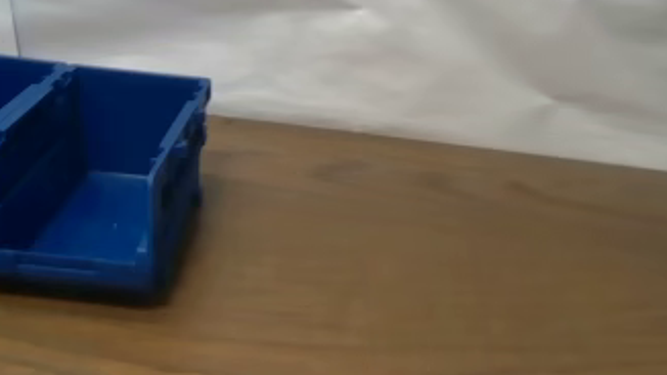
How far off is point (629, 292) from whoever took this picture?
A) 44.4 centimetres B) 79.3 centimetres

A) 44.4 centimetres

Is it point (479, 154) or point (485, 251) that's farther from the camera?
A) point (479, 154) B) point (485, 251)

A) point (479, 154)

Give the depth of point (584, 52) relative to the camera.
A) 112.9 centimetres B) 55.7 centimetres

B) 55.7 centimetres

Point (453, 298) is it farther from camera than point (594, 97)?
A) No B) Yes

A) No

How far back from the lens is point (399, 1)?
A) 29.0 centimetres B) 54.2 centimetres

B) 54.2 centimetres

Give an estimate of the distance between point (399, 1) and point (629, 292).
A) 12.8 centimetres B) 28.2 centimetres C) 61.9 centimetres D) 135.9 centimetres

B) 28.2 centimetres

